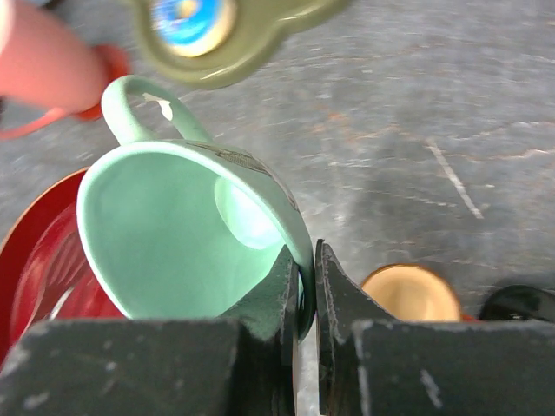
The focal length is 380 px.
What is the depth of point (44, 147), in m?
0.39
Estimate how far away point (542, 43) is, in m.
0.27
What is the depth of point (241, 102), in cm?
33.1
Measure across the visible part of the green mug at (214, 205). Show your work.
Actual span ≈ 7.8 cm
Edge pixels: (79, 190), (300, 216)
Apparent span = √((300 − 79)² + (216 − 190)²) = 223 px
